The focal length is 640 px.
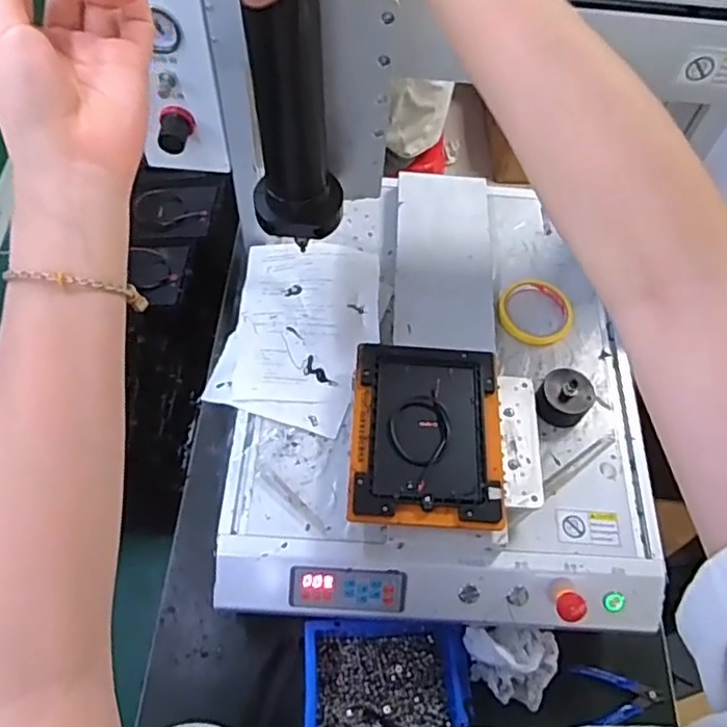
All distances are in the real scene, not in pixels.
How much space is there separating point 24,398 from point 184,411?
2.027ft

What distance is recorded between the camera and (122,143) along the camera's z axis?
1.021ft

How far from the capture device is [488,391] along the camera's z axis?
2.274 feet

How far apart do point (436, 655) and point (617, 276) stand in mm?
583

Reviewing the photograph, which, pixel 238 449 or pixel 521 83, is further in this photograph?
pixel 238 449

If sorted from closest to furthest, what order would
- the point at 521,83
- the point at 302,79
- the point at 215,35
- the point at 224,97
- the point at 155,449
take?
the point at 521,83, the point at 302,79, the point at 215,35, the point at 224,97, the point at 155,449

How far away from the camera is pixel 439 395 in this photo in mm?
683

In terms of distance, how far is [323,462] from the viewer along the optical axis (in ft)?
2.30

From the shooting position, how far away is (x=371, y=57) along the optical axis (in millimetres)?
520

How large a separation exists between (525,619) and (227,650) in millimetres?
353

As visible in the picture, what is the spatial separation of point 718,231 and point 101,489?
0.992 feet

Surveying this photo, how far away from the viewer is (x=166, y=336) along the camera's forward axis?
855 millimetres

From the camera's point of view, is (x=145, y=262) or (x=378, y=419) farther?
(x=145, y=262)

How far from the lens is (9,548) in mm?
275

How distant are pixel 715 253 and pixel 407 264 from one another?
22.18 inches

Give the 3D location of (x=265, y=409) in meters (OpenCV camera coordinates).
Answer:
(-0.111, 0.052, 0.730)

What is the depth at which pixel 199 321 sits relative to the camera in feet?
3.04

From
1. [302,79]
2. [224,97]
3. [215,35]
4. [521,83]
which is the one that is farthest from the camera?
[224,97]

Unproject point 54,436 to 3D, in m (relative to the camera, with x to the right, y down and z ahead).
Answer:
(-0.138, 0.032, 0.288)

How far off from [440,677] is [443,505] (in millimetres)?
241

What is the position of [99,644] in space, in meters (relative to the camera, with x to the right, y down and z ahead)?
(-0.120, 0.128, 0.293)

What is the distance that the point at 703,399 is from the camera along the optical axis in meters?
0.26

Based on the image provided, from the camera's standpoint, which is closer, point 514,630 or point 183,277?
point 514,630
